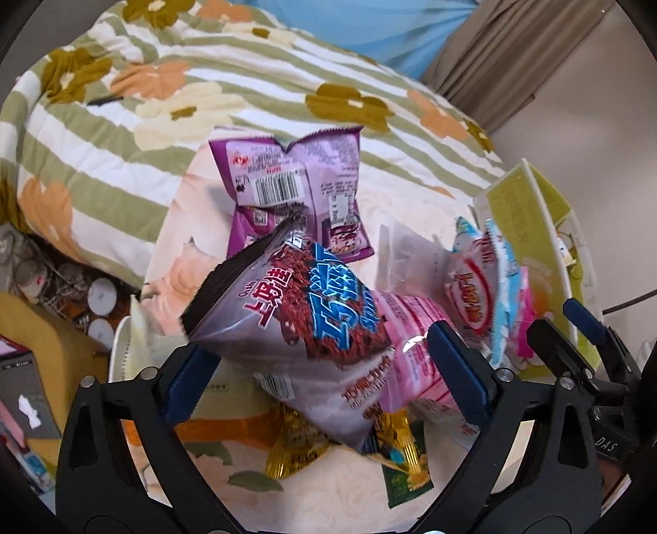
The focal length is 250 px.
What distance is there between the spot at column 439, row 290 and the purple packet near column 296, row 192, in mm?
161
How far is the spot at column 182, row 304 away from the spot at column 444, row 364, in mm?
178
Does the spot at column 444, row 364 appear deeper in the image than the spot at column 182, row 304? Yes or no?
no
The purple packet near column 296, row 192 and the spot at column 135, row 215: which of them is farther from the lens?
spot at column 135, row 215
What's the depth of the spot at column 464, row 196 in this frame, in mm?
712
